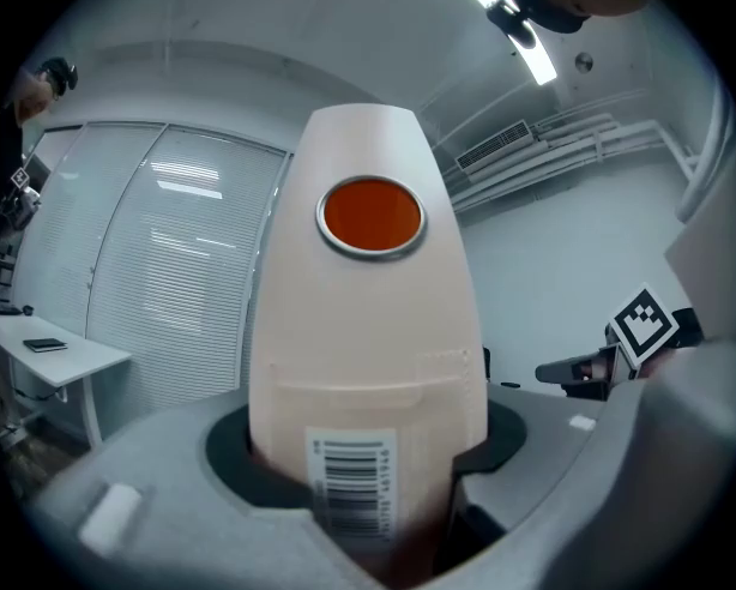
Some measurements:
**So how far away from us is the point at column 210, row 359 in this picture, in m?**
around 0.816 m

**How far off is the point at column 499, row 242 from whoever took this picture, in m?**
around 2.085 m

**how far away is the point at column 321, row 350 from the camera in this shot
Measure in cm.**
around 6.3 cm

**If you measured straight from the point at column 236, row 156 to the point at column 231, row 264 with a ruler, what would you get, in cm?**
around 85.9 cm

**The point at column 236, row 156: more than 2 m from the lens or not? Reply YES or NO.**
NO

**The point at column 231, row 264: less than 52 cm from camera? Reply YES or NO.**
NO

